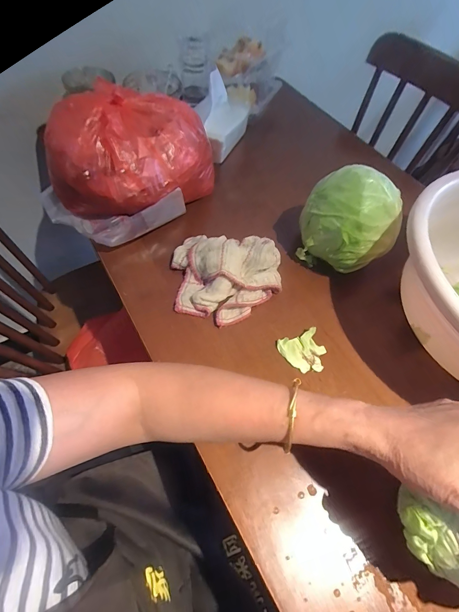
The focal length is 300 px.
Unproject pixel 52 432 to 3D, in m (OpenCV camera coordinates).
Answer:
(-0.128, 0.092, 0.220)

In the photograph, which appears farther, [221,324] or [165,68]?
[165,68]

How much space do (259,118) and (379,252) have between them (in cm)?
40.3

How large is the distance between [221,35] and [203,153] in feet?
0.769

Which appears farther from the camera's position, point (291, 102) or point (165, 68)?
point (291, 102)

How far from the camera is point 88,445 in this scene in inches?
9.88

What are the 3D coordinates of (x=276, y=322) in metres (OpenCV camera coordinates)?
(0.063, 0.022, 0.404)

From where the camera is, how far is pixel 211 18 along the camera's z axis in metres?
0.413

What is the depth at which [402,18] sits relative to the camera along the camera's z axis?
98.5cm

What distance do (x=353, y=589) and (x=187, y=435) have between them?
0.200 metres

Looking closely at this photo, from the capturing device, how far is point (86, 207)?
1.469 feet

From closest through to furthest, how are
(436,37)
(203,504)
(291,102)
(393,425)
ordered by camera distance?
1. (393,425)
2. (203,504)
3. (291,102)
4. (436,37)

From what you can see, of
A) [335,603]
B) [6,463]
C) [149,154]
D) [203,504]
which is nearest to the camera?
[6,463]

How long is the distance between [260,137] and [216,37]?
0.639ft

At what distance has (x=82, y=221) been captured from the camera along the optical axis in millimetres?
445

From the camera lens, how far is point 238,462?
31.6cm

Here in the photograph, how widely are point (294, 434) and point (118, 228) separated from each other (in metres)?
0.349

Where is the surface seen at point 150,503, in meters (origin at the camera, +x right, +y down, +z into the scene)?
(-0.108, 0.268, 0.411)

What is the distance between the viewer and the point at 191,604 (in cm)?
39.1

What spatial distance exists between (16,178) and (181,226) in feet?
1.865

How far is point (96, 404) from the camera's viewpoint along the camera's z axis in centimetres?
25.2

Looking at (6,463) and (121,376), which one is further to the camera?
(121,376)

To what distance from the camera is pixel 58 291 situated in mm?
760
